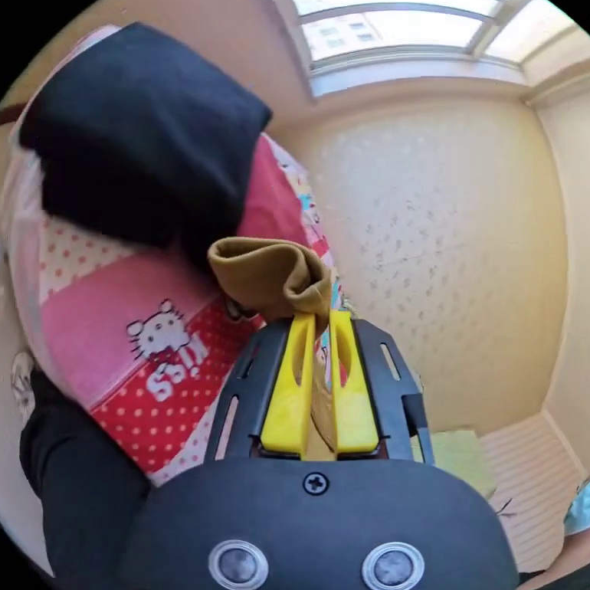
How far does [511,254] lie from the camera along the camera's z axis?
1.21 meters

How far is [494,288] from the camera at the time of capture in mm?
1323

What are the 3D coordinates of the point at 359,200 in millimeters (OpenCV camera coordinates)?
(455, -705, 1469)

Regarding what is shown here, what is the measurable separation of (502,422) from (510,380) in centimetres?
77.1

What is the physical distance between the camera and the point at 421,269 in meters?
1.49

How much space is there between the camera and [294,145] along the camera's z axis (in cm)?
145.8

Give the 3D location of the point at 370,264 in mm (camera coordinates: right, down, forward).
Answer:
(573, -241, 1586)

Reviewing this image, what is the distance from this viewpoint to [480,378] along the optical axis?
1.54 meters

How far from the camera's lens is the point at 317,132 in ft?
4.55

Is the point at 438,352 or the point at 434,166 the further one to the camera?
the point at 438,352

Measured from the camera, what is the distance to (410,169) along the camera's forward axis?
51.35 inches

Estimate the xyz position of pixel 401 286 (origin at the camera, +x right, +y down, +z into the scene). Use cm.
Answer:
(83.5, -8.2, 156.5)

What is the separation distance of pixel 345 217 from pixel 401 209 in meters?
0.42

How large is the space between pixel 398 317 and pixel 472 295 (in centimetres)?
68.1

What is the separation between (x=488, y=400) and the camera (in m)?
1.57

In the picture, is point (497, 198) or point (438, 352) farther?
point (438, 352)

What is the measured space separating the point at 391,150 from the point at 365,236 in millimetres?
697

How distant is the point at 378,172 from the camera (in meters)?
1.37

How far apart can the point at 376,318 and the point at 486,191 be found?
1.41 metres

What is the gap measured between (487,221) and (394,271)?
901mm
